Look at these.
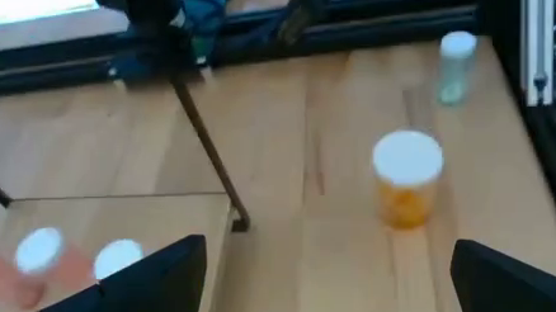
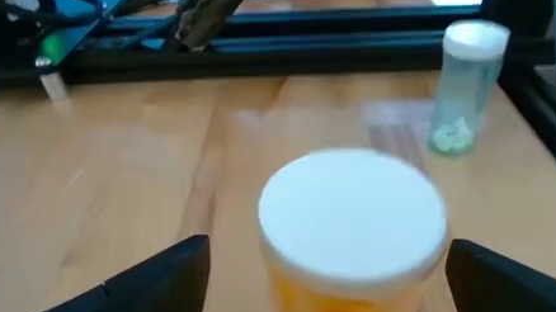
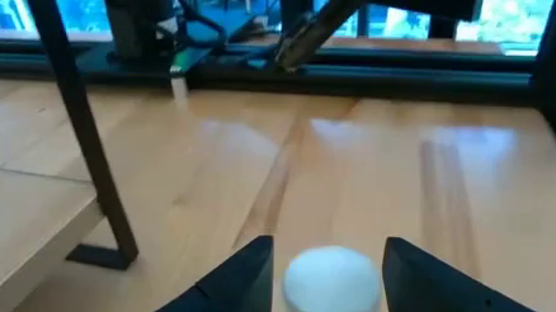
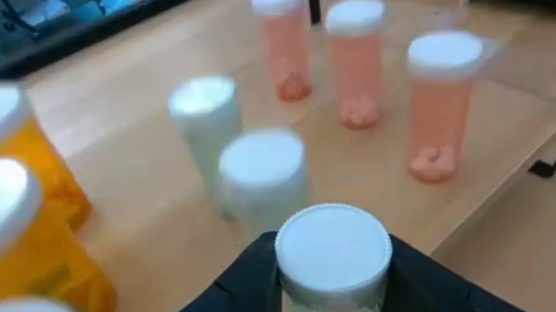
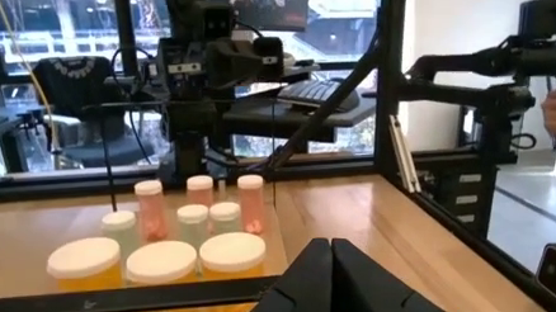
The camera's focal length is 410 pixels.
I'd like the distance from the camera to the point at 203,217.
355 mm
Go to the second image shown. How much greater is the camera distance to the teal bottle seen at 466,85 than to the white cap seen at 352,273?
107 mm
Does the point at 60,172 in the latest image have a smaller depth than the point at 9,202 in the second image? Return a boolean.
false
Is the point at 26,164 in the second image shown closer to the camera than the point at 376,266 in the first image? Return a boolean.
true
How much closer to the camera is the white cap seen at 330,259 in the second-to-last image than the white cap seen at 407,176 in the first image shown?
174 mm
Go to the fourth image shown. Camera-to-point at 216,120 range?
154 mm
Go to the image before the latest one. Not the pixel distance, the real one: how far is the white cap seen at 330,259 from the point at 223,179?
48 mm
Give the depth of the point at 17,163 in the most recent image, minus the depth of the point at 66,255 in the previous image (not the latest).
2345 mm
